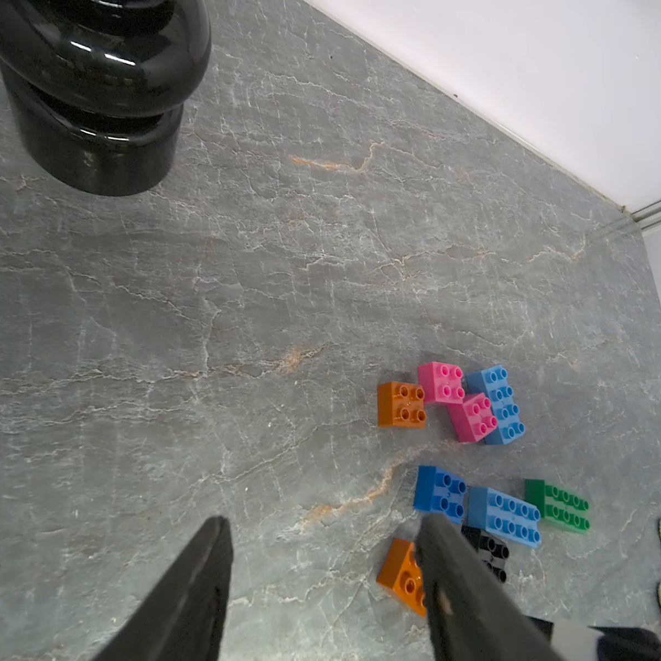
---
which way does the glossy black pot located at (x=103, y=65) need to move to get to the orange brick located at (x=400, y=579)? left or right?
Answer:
right
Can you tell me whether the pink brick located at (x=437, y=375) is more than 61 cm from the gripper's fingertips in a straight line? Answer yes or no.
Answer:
No
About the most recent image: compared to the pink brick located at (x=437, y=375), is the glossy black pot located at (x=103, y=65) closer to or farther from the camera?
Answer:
closer
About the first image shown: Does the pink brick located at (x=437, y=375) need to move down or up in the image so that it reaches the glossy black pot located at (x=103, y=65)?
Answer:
up
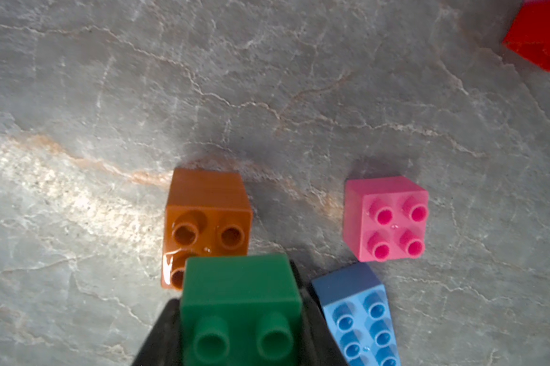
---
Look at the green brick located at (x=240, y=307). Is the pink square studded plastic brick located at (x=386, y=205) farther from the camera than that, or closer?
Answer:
farther
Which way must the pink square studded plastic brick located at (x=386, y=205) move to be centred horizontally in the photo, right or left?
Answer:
left
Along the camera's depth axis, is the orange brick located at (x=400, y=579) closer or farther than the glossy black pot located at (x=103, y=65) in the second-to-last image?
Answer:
farther
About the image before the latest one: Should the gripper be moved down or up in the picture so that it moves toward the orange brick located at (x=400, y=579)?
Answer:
down
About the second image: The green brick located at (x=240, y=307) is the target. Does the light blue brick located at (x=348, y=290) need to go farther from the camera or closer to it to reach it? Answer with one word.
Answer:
closer
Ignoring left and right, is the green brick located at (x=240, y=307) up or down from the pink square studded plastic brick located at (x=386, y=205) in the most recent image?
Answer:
down
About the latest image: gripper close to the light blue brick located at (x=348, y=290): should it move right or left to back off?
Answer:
left
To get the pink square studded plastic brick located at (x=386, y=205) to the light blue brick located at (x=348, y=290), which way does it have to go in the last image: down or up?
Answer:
down
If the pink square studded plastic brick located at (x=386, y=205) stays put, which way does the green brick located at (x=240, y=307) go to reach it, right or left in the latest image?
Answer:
right
